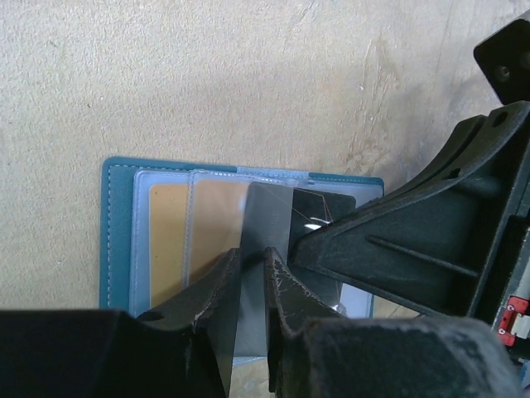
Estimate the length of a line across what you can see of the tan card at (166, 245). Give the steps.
Actual span: about 1.4 cm
Edge pixels: (150, 245), (183, 245)
Apparent span = 183 - 150 = 33 px
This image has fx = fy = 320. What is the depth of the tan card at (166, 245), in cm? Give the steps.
Distance = focal length * actual span / apparent span = 320 * 1.4 / 33 = 13.6 cm
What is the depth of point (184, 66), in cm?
13.8
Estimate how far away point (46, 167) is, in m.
0.117
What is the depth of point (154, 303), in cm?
14.3
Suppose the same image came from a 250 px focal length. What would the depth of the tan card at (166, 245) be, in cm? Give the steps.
Distance = focal length * actual span / apparent span = 250 * 1.4 / 33 = 10.6 cm
